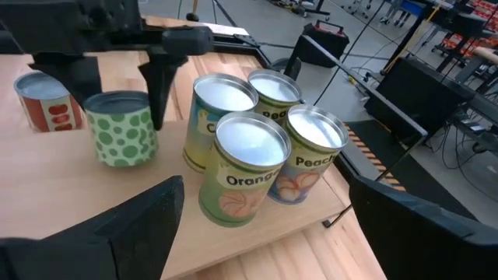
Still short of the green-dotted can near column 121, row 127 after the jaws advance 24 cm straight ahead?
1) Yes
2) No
2
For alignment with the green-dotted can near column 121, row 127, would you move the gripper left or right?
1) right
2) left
2
